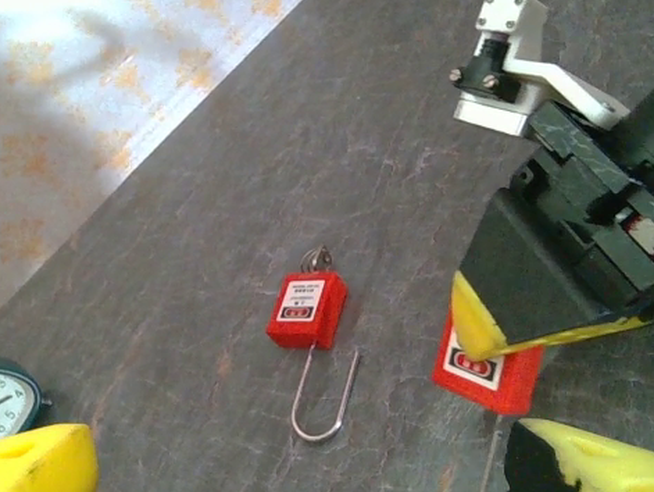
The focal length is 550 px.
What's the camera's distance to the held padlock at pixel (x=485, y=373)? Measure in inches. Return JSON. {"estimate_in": 9.2}
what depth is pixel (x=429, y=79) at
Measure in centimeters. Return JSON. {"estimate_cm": 47.4}
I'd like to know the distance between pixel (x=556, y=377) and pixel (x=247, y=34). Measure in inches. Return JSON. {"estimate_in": 23.2}
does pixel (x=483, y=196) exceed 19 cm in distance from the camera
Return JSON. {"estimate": true}
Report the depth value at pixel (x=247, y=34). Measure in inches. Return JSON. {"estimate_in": 27.6}
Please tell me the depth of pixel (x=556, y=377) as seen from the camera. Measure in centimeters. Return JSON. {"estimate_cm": 26.5}
